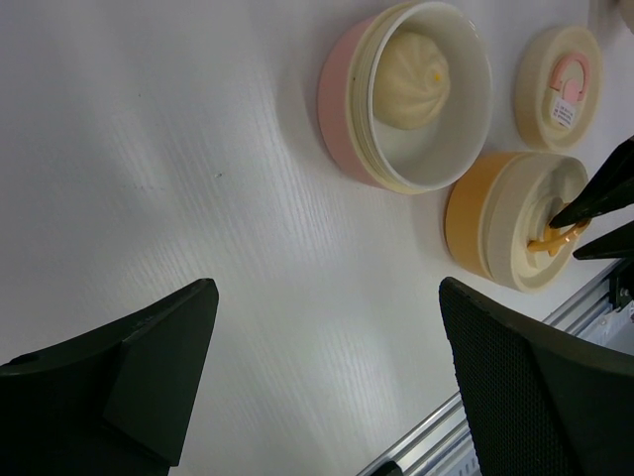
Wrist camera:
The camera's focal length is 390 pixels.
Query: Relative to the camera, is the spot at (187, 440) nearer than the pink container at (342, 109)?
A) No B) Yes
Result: A
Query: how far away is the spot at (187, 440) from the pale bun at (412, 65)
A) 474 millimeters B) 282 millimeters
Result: B
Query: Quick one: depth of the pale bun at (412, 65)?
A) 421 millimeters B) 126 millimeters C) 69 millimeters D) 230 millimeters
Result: D
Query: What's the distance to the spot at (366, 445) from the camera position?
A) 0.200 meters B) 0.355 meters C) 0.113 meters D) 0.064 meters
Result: B
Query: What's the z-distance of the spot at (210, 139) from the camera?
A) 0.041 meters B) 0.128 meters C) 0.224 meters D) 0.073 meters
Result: C
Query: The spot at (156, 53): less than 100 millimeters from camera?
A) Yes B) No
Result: B
